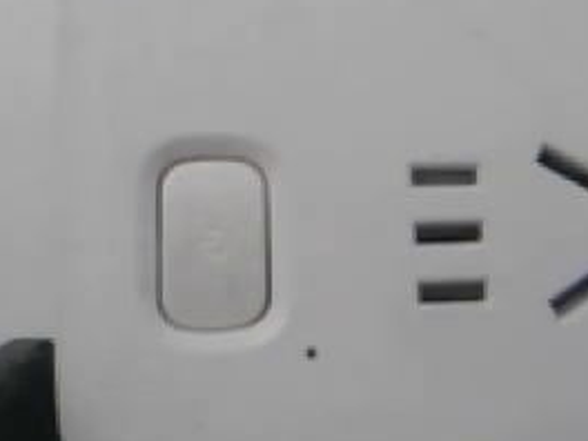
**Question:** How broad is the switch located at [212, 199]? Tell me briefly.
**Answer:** Just about 0.011 metres.

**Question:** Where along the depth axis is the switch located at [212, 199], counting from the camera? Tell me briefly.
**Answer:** About 0.114 metres from the camera.

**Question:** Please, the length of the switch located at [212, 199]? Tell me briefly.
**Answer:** Approximately 0.017 metres.

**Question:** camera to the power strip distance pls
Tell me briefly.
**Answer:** I'd estimate 0.114 metres.

